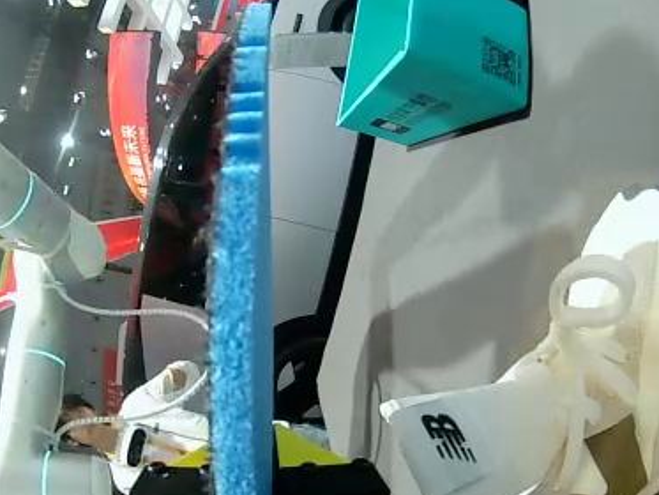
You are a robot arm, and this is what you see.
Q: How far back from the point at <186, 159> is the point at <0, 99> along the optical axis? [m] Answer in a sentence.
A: Depth difference is 0.74 meters.
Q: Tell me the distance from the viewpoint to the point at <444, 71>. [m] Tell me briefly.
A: 0.32 meters from the camera.
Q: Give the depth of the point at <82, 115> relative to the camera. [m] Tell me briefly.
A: 4.31 meters from the camera.
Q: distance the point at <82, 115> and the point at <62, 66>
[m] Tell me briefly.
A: Just about 0.91 meters.
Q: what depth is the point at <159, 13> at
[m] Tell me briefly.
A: Maybe 4.48 meters.
